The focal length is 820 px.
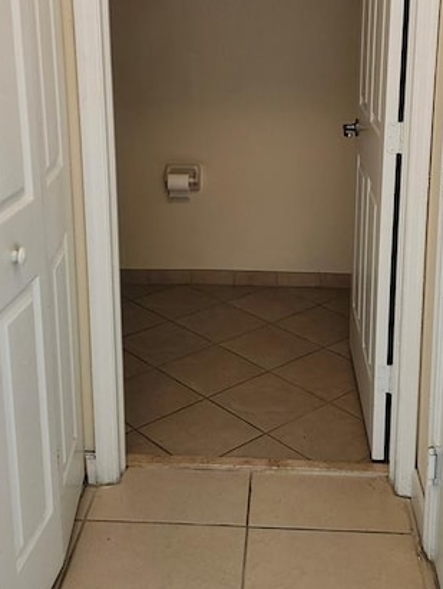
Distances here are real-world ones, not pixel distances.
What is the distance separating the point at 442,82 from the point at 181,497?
4.72ft

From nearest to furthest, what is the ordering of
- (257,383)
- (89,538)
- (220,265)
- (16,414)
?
(16,414)
(89,538)
(257,383)
(220,265)

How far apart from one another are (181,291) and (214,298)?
19 centimetres

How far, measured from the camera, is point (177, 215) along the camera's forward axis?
3991 millimetres

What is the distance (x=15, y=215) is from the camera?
1.77 m

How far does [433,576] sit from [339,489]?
1.37 ft

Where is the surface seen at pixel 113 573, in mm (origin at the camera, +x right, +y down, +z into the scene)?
(-283, 729, 2279)

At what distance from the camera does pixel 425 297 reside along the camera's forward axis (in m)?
2.29

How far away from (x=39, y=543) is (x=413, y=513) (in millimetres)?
1072

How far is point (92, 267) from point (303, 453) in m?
0.96

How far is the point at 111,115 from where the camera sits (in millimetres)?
2279

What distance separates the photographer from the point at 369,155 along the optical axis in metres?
2.68

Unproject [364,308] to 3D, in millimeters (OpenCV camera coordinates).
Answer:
(500, 45, 2869)

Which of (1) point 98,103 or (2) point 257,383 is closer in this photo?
(1) point 98,103

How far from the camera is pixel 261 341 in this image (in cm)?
354

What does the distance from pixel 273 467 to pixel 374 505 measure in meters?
0.34

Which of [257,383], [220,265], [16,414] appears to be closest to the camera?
[16,414]

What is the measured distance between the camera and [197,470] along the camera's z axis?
106 inches

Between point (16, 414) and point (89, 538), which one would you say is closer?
point (16, 414)

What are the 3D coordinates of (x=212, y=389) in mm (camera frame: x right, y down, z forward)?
(-32, 350, 3162)

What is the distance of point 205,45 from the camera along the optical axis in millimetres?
3663

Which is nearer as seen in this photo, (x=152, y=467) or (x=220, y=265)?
(x=152, y=467)

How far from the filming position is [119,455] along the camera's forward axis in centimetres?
263
